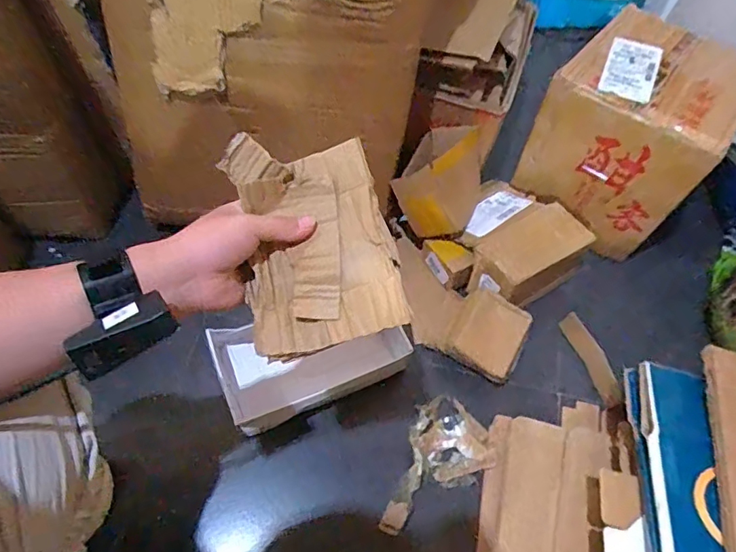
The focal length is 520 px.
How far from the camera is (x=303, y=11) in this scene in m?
0.806

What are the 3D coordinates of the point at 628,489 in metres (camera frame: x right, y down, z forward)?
(0.323, 0.266, 0.663)

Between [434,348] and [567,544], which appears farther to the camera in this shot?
[434,348]

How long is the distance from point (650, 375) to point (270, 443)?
1.806ft

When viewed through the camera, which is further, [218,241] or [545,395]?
[545,395]

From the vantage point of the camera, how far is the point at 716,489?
613mm

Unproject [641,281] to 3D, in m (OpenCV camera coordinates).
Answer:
(0.565, 0.012, 1.122)

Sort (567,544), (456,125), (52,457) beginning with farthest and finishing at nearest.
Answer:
(456,125) → (567,544) → (52,457)

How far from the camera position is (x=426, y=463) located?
743mm

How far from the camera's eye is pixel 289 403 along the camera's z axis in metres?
0.759

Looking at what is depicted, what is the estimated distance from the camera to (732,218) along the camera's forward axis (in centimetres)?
102.6

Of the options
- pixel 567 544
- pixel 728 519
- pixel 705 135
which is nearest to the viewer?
pixel 728 519

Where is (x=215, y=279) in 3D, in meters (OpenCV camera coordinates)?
(-0.119, 0.003, 0.402)

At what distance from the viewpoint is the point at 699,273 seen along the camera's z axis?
1076 mm

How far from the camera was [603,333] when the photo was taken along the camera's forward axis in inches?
43.81

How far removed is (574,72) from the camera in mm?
912

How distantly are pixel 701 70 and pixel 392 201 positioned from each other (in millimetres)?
530

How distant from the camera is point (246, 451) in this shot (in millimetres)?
808

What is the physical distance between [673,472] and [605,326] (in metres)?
0.500

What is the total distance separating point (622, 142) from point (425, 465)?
59.7 cm

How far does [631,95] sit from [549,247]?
0.262m

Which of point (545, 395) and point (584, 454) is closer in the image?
point (584, 454)

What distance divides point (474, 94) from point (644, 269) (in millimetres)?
501
